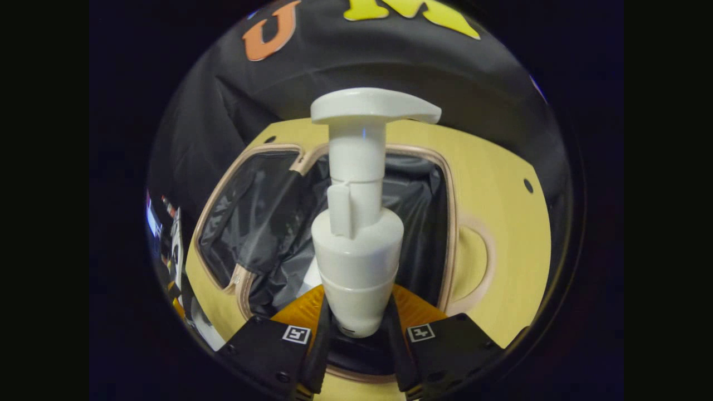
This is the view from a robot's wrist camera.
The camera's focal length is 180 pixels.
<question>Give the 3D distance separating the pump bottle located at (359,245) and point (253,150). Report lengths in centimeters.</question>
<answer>39.5 cm</answer>
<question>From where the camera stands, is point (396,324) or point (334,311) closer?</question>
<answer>Point (396,324)</answer>
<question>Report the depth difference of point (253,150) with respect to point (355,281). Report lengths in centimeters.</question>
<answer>25.9 cm</answer>
